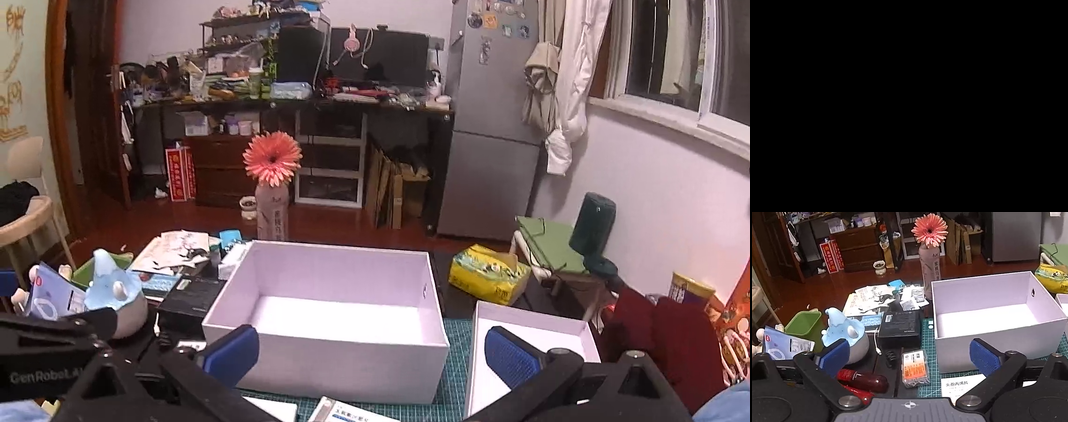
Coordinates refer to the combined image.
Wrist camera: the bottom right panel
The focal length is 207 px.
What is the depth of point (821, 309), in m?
1.681
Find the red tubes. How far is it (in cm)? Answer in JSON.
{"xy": [863, 378], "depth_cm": 39.8}
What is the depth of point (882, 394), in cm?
39.0
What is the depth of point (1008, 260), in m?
1.793
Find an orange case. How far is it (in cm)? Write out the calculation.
Position in the image: (915, 365)
Edges: (901, 370), (928, 367)
Span in pixels = sqrt((928 - 901)**2 + (370 - 367)**2) = 27 px
Real span ~ 5.6 cm
Depth = focal length * real span / span in pixels = 207 * 5.6 / 27 = 42.9 cm
